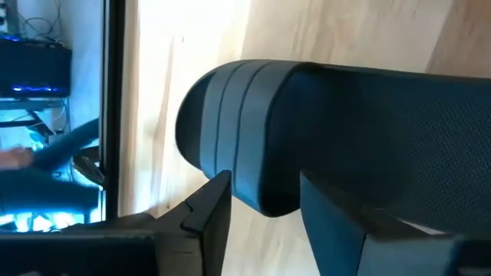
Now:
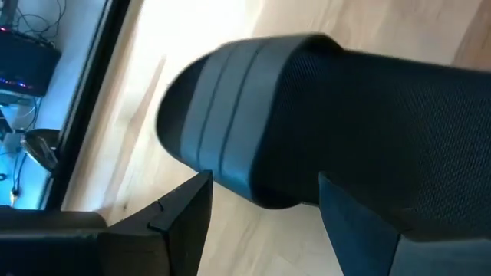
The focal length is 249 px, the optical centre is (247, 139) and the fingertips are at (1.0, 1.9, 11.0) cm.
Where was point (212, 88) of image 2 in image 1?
[217, 109]
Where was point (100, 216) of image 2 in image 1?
[150, 216]
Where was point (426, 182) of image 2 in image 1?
[415, 182]
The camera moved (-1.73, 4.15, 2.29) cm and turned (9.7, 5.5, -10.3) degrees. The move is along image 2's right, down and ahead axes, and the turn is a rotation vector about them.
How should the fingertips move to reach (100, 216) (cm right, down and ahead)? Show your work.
Same point in image 1: (150, 216)
Lens distortion: small
Without the rotation = (150, 216) rotated by (-9.7, -5.5, 10.3) degrees = (96, 246)
Parallax in y = 246 − 216 = 30 px
Pixels from centre = 246 − 139 = 107 px
Depth = (focal length × move down − pixels from centre × move ahead) / parallax = (249 × 4.15 − 107 × 2.29) / 30 = (1033.35 − 245.03) / 30 = 788.32 / 30 = 26.3 cm
Right of the camera ≈ -15.8 cm
Down from the camera ≈ 8.2 cm
From the fingertips = (right, down, depth) − fingertips = (-15.8, 8.2, 26.3) − (1.0, 1.9, 11.0) = (-16.8, 6.3, 15.3) cm
Between the fingers? no
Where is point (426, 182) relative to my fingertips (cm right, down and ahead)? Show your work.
Same point in image 1: (415, 182)
Lens distortion: small
Without the rotation = (415, 182) rotated by (-9.7, -5.5, 10.3) degrees = (376, 251)
Parallax in y = 251 − 182 = 69 px
Pixels from centre = 251 − 139 = 112 px
Depth = (focal length × move down − pixels from centre × move ahead) / parallax = (249 × 4.15 − 112 × 2.29) / 69 = (1033.35 − 256.48) / 69 = 776.87 / 69 = 11.3 cm
Right of the camera = (x − centre x) × depth / focal length = (426 − 247) × 11.3 / 249 = 8.1 cm
Down from the camera = (y − centre y) × depth / focal length = (182 − 139) × 11.3 / 249 = 2.0 cm
From the fingertips = (right, down, depth) − fingertips = (8.1, 2.0, 11.3) − (1.0, 1.9, 11.0) = (7.1, 0.1, 0.3) cm
Between the fingers? no
